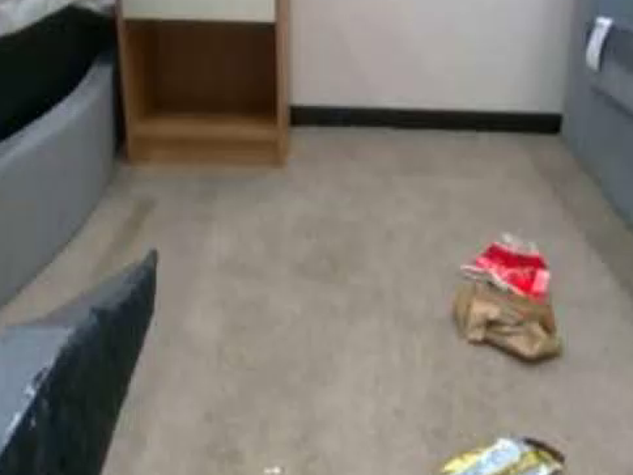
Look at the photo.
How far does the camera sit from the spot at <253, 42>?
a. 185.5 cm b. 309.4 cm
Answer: a.
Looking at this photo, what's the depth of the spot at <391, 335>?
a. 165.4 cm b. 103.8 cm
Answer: b.
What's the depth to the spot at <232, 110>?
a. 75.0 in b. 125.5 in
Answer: a.
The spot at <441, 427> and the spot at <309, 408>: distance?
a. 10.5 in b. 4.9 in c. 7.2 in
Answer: c.
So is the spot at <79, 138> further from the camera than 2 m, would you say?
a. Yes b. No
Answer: b.
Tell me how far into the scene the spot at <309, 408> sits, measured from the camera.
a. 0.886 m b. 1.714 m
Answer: a.
